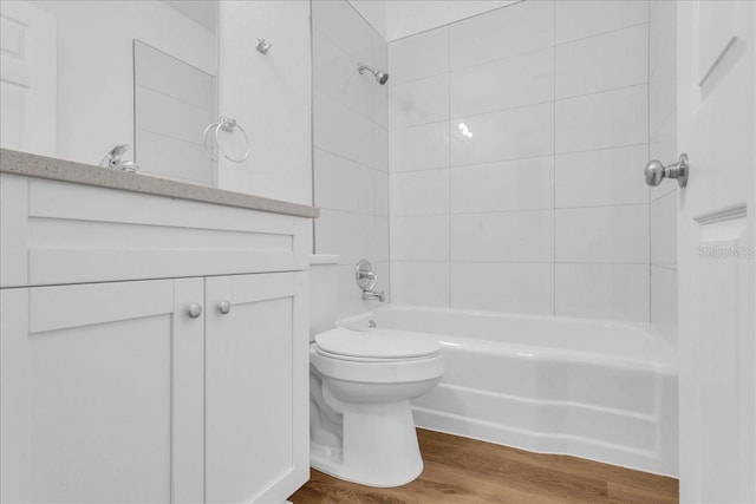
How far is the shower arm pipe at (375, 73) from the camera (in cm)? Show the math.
Edge pixels: (357, 68), (388, 80)
Physical size ≈ 20.7 cm
Apparent size = √((388 − 357)² + (80 − 68)²) = 33 px
Focal length ≈ 400 px
Depth = focal length × physical size ÷ apparent size = 400 × 20.7 ÷ 33 = 250.9 cm
